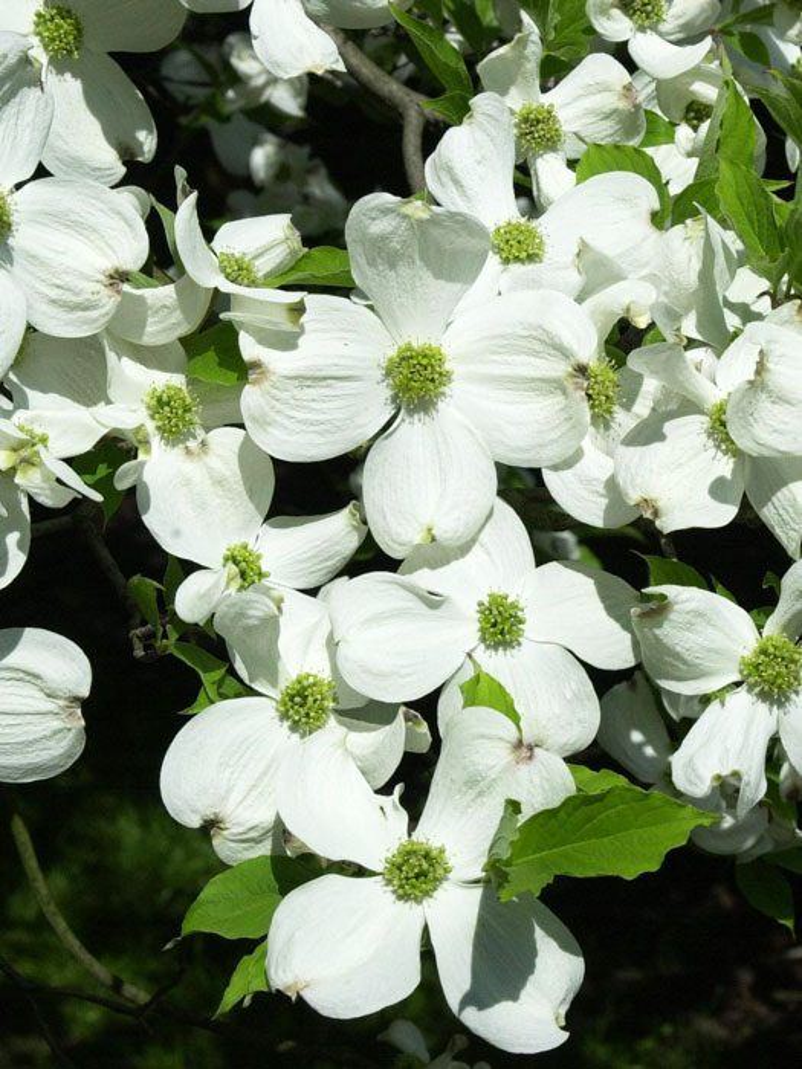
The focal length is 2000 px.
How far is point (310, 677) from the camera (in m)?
0.455
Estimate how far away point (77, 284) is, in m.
0.448
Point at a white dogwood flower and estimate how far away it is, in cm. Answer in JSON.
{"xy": [414, 897], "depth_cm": 43.7}
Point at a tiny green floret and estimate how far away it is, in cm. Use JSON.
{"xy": [416, 871], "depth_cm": 43.7}
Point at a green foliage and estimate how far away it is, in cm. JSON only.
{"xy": [598, 839], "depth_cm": 41.2}
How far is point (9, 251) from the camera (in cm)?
45.2
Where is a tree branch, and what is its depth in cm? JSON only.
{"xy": [391, 98], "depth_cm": 57.0}
